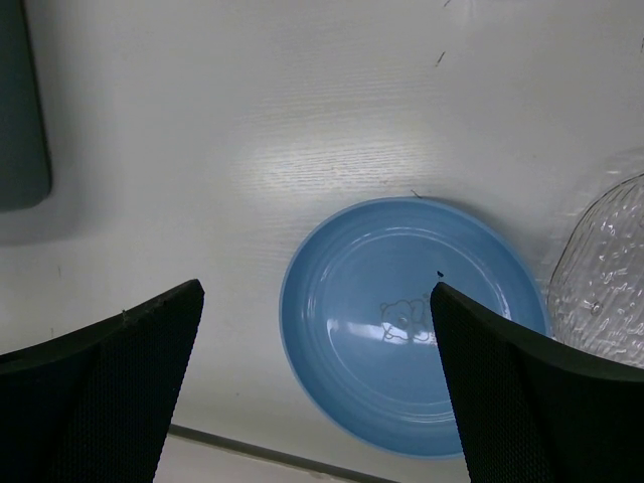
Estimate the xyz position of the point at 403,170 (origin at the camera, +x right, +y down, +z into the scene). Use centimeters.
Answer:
(5.4, -5.1, 29.5)

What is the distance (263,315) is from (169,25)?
27.6cm

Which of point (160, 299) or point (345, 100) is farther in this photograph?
point (345, 100)

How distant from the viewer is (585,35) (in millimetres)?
240

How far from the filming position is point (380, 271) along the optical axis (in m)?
0.31

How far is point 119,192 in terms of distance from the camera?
0.41 m

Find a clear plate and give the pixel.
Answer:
(603, 272)

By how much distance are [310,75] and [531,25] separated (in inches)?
6.19

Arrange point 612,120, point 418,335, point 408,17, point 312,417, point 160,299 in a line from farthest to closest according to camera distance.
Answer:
1. point 312,417
2. point 418,335
3. point 408,17
4. point 612,120
5. point 160,299

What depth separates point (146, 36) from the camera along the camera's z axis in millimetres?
365

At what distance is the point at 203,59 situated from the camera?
346 millimetres

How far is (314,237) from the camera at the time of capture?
30.9 cm

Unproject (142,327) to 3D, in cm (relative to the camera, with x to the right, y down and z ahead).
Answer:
(-4.9, 2.3, 10.2)

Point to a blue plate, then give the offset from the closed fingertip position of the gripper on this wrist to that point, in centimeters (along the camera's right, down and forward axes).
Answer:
(404, 322), offset (6.3, 4.7, 16.0)

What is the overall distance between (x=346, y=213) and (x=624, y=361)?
0.21m

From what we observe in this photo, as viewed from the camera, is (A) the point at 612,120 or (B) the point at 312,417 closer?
(A) the point at 612,120

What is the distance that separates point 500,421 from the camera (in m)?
0.09

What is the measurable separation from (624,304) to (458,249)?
0.358 feet

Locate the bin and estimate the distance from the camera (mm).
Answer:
(20, 122), 407 mm

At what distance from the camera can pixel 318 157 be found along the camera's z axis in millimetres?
319
